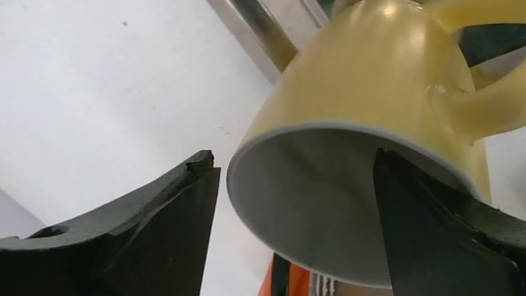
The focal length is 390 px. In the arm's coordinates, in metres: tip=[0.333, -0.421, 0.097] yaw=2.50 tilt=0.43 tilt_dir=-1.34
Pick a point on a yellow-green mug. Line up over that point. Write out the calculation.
Yellow-green mug: at (381, 78)
Going straight down, the gripper lands at: (302, 149)
Offset right in the image ≈ 0.029 m
Offset up in the image ≈ 0.048 m
Image right, in the arm's axes = (cos(yaw), sin(yaw)) = (cos(2.50), sin(2.50)) = (-0.801, 0.598)
Image up, in the arm's axes = (-sin(yaw), cos(yaw)) = (-0.598, -0.801)
Move = offset right × image right + offset up × image up = 0.029 × (-0.801, 0.598) + 0.048 × (-0.598, -0.801) = (-0.052, -0.021) m
Target = tip + move = (0.333, -0.421) + (-0.052, -0.021) = (0.281, -0.442) m
Distance to move = √((-0.052)² + (-0.021)²) = 0.056 m
Lined up before moving (within 0.02 m)? 0.056 ≥ 0.02, so no
